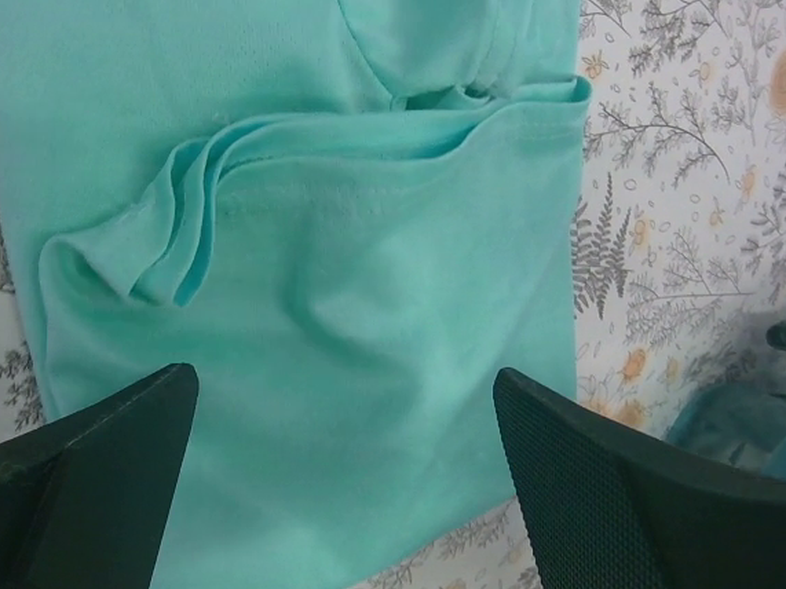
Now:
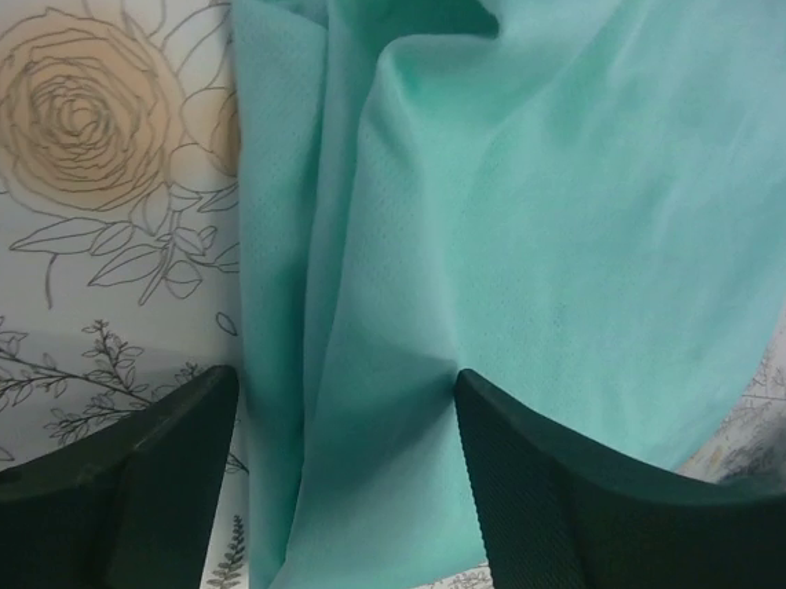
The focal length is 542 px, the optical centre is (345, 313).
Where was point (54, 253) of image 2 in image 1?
out of view
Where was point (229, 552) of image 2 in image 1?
hidden
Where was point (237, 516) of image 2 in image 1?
hidden
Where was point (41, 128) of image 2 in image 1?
out of view
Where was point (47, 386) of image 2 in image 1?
out of view
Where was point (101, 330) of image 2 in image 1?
out of view
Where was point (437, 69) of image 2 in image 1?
moved
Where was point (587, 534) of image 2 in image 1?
on the gripper
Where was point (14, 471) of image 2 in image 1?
on the gripper
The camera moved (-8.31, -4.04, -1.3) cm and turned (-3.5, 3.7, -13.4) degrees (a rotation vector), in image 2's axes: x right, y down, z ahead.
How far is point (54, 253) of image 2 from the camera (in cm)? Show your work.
In image 1: out of view, so can't triangulate
Estimated depth ≈ 11.8 cm
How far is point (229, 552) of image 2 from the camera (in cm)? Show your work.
In image 1: hidden, so can't triangulate
Estimated depth ≈ 17.9 cm
